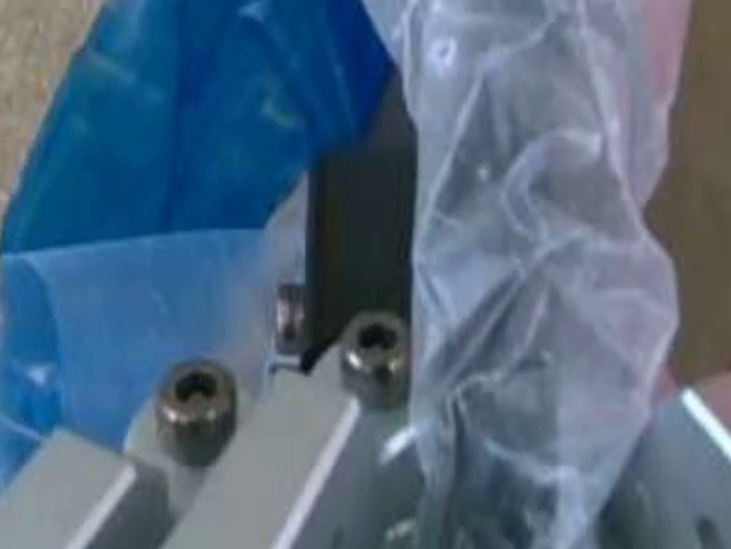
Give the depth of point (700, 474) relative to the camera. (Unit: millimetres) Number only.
88

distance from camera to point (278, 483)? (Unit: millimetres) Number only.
83

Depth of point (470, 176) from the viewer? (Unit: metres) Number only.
0.098

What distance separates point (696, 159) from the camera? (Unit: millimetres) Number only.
123

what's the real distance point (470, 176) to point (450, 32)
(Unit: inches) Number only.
0.5

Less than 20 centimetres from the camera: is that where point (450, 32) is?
Yes.

